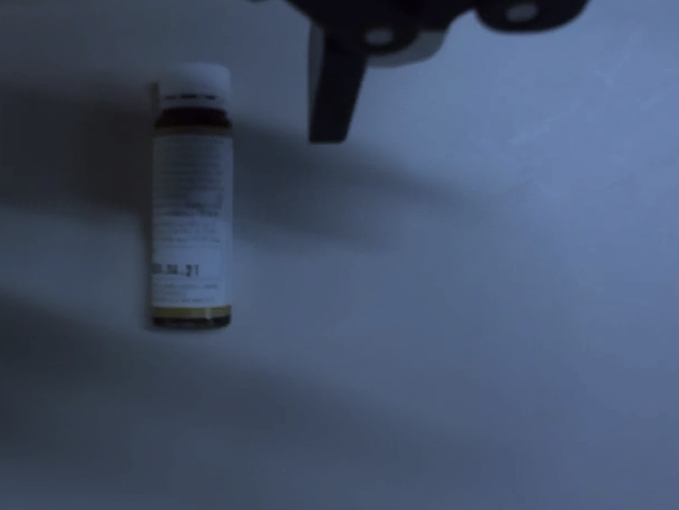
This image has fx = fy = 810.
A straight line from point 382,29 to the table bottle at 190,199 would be 5.7 inches long.
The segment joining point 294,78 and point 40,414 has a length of 5.2 inches.
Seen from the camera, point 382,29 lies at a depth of 4.5 inches.
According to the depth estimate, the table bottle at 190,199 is 9.8 inches from the camera.
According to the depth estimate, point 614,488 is 9.8 inches from the camera.
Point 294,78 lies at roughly 9.9 inches from the camera.
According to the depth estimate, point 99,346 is 9.9 inches from the camera.
